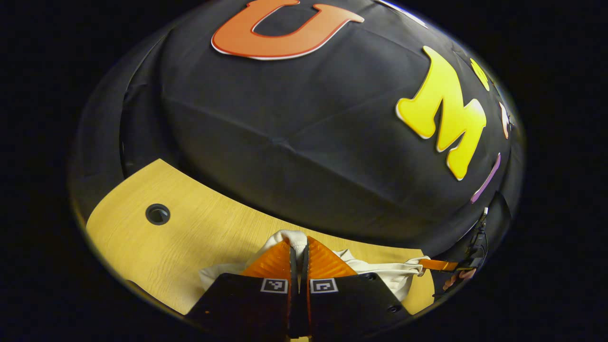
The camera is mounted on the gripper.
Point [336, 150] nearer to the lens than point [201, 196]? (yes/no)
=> yes
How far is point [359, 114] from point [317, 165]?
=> about 120 mm
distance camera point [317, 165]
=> about 258 mm
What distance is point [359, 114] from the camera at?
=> about 210 mm
